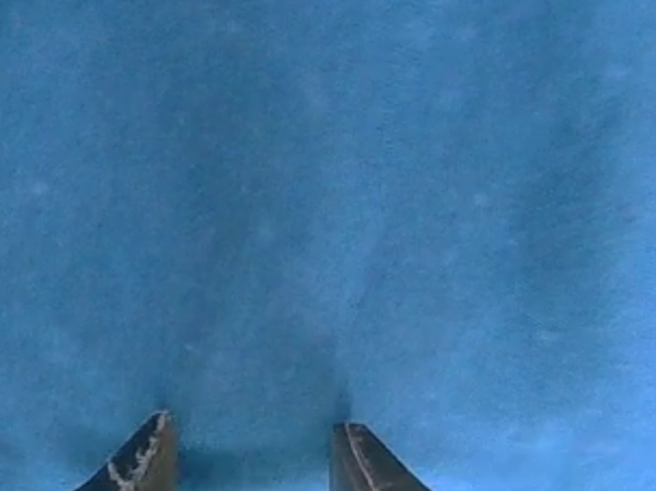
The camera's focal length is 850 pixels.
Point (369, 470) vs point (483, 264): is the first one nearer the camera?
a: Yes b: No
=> a
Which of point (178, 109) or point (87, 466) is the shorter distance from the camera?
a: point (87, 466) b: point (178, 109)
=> b
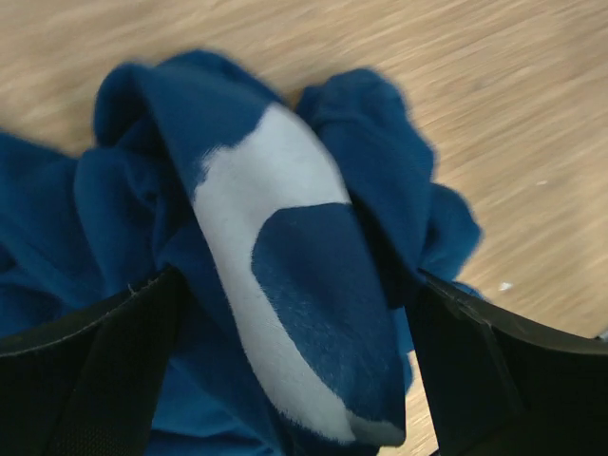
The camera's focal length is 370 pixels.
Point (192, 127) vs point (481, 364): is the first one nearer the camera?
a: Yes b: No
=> b
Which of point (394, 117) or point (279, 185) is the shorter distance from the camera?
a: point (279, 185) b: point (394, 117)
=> a
